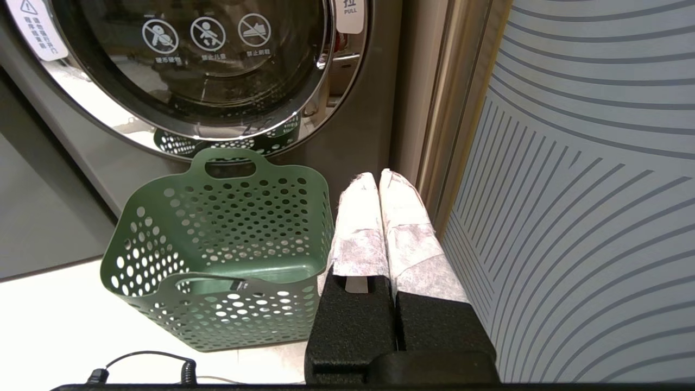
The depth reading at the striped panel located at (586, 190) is 24.0 centimetres.
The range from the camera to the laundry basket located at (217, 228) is 80.1 centimetres.
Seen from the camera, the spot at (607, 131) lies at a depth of 21.6 centimetres.
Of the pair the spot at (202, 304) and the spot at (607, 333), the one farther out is the spot at (202, 304).
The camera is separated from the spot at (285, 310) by 61.2 centimetres.
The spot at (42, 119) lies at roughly 66.4 centimetres from the camera.
